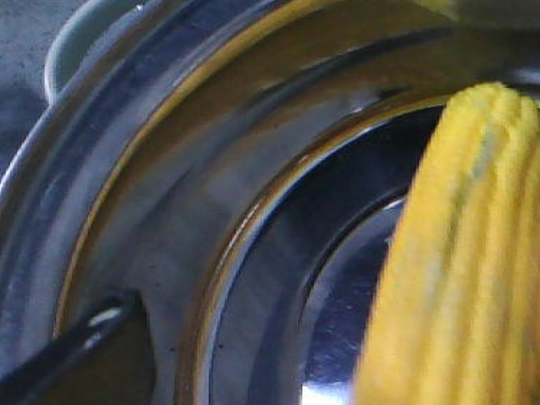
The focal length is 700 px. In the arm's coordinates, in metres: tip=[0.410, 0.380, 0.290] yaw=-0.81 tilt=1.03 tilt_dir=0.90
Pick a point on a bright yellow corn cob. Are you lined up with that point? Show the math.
Bright yellow corn cob: pixel (452, 374)
Going straight down, the gripper lands at: (395, 373)
Gap right in the picture: about 0.011 m
Gap up in the picture: about 0.000 m
Picture right, in the arm's axes = (cos(yaw), sin(yaw)) = (cos(-0.81), sin(-0.81)) = (0.689, -0.724)
Picture up, in the arm's axes = (-sin(yaw), cos(yaw)) = (0.724, 0.689)
Move = gap right * picture right + gap up * picture up = 0.011 * (0.689, -0.724) + 0.000 * (0.724, 0.689) = (0.008, -0.008) m
Target = tip + move = (0.410, 0.380) + (0.008, -0.008) = (0.418, 0.372) m
Distance to move = sqrt(0.008^2 + (-0.008)^2) = 0.011 m
Lined up (within 0.02 m)? 0.011 < 0.02, so yes
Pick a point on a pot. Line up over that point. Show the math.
Pot: pixel (222, 167)
Going straight down, the gripper lands at: (395, 373)
Gap right in the picture: about -0.059 m
Gap up in the picture: about 0.084 m
Picture right, in the arm's axes = (cos(yaw), sin(yaw)) = (cos(-0.81), sin(-0.81)) = (0.689, -0.724)
Picture up, in the arm's axes = (-sin(yaw), cos(yaw)) = (0.724, 0.689)
Move = gap right * picture right + gap up * picture up = -0.059 * (0.689, -0.724) + 0.084 * (0.724, 0.689) = (0.020, 0.101) m
Target = tip + move = (0.410, 0.380) + (0.020, 0.101) = (0.430, 0.481) m
Distance to move = sqrt(0.020^2 + 0.101^2) = 0.103 m
Already lined up (within 0.02 m)? 0.103 >= 0.02, so no
